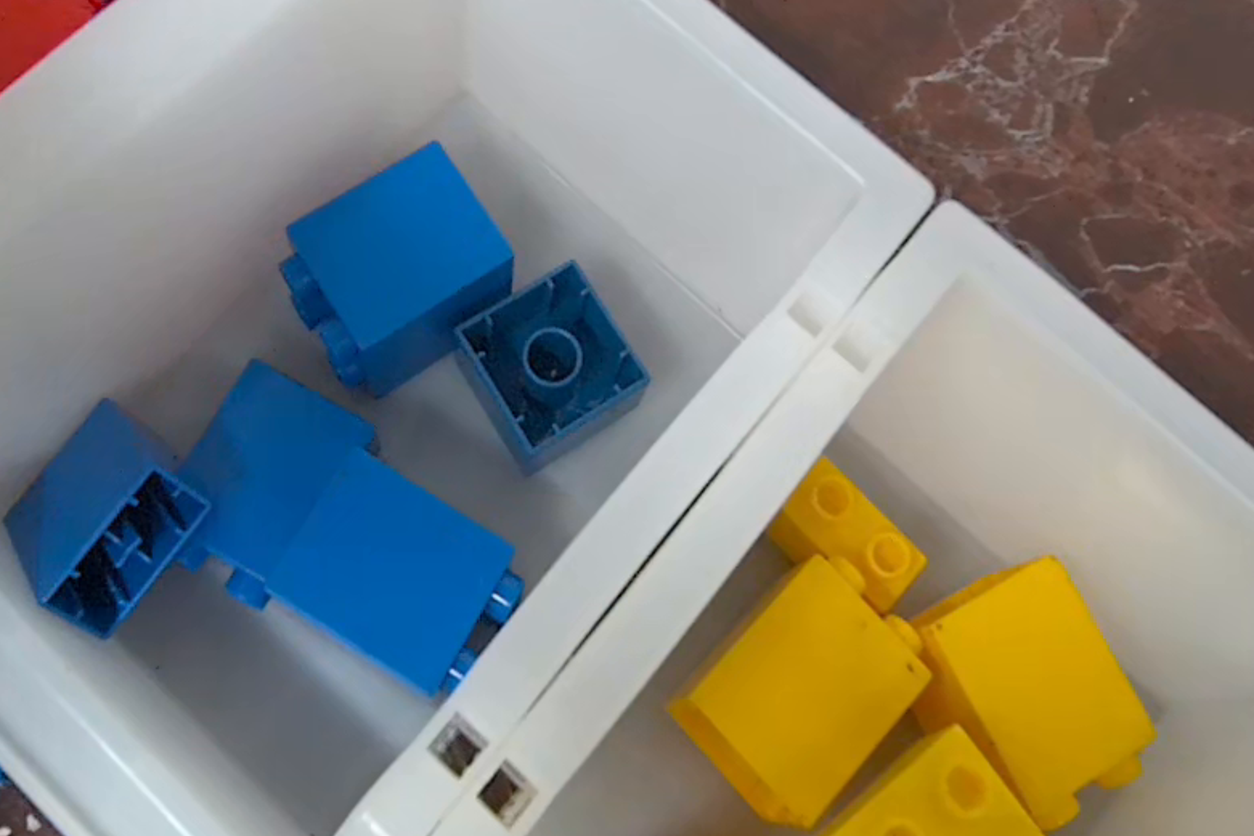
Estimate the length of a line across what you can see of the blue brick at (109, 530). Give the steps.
Real size ≈ 3.2 cm
Edges: (42, 472), (160, 573)
Apparent size = √((160 - 42)² + (573 - 472)²) = 155 px
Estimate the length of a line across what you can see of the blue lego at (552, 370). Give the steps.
Real size ≈ 3.4 cm
Edges: (507, 299), (591, 432)
Apparent size = √((591 - 507)² + (432 - 299)²) = 157 px
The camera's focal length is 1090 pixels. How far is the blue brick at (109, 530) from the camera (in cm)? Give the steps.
Depth = focal length × real size / apparent size = 1090 × 3.2 / 155 = 22.5 cm
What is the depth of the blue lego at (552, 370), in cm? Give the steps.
Depth = focal length × real size / apparent size = 1090 × 3.4 / 157 = 23.6 cm
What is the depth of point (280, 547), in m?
0.226
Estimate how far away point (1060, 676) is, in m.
0.219
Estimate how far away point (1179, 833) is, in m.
0.208
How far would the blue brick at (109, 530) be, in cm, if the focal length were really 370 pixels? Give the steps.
Depth = focal length × real size / apparent size = 370 × 3.2 / 155 = 7.6 cm
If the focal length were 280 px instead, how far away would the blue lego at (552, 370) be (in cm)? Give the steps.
Depth = focal length × real size / apparent size = 280 × 3.4 / 157 = 6.1 cm
